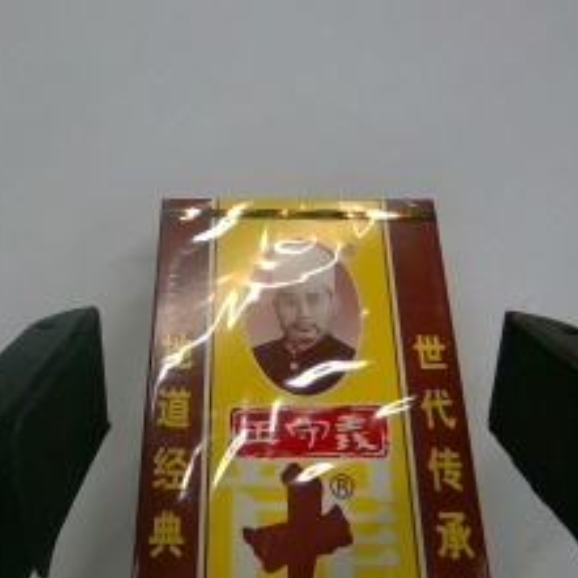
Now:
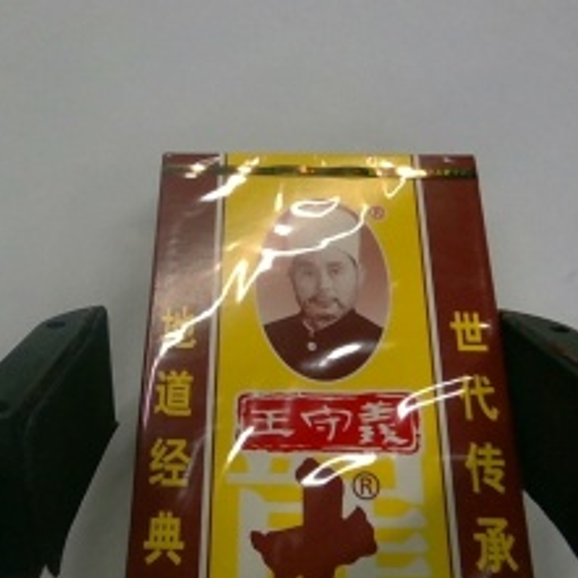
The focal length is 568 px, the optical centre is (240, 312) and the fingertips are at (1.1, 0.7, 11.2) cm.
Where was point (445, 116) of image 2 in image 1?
[413, 163]
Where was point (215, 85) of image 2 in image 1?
[207, 137]
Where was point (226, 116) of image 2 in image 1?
[217, 165]
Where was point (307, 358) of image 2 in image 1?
[289, 376]
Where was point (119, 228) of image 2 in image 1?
[118, 265]
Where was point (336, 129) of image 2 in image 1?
[317, 176]
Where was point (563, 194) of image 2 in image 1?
[515, 231]
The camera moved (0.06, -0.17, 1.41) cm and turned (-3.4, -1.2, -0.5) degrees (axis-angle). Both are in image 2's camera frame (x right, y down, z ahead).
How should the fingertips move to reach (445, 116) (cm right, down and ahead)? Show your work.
Same point in image 1: (413, 163)
Lens distortion: small, but there's too little parallax to triangulate reliably
Estimated depth ≈ 13.9 cm
Right of the camera = (x − centre x) × depth ÷ focal length = (445 − 240) × 13.9 ÷ 568 = 5.0 cm
Down from the camera = (y − centre y) × depth ÷ focal length = (116 − 312) × 13.9 ÷ 568 = -4.8 cm
From the fingertips = (right, down, depth) − fingertips = (5.0, -4.8, 13.9) − (1.1, 0.7, 11.2) = (3.9, -5.5, 2.7) cm
Between the fingers? no
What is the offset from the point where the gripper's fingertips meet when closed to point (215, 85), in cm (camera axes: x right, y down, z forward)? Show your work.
Same point in image 1: (207, 137)
Lens distortion: small, but there's too little parallax to triangulate reliably
Estimated depth ≈ 14.5 cm
Right of the camera = (x − centre x) × depth ÷ focal length = (215 − 240) × 14.5 ÷ 568 = -0.6 cm
Down from the camera = (y − centre y) × depth ÷ focal length = (85 − 312) × 14.5 ÷ 568 = -5.8 cm
From the fingertips = (right, down, depth) − fingertips = (-0.6, -5.8, 14.5) − (1.1, 0.7, 11.2) = (-1.7, -6.5, 3.3) cm
Between the fingers? no
